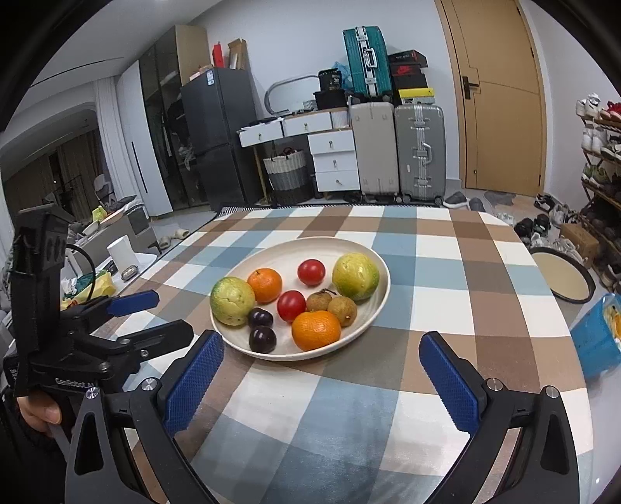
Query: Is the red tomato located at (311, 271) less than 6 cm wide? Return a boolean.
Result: true
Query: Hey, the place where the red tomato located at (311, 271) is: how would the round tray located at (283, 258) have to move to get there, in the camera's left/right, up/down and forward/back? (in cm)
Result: 4.2 cm right, then 1.8 cm down, then 6.4 cm back
